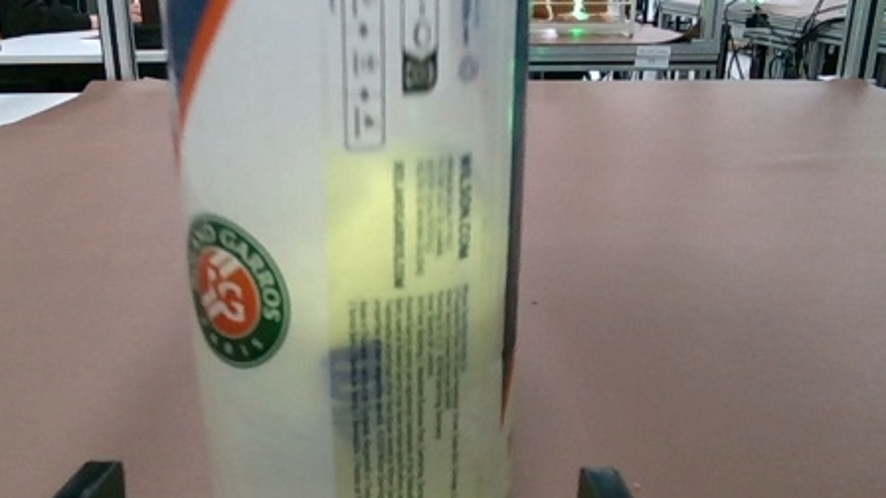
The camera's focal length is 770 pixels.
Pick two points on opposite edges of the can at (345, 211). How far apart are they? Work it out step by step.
True span ≈ 6.6 cm
Edges: (184, 211), (521, 211)
Apparent span = 521 - 184 = 337 px
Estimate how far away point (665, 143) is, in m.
0.793
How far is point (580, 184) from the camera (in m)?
0.649
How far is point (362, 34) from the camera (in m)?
0.124
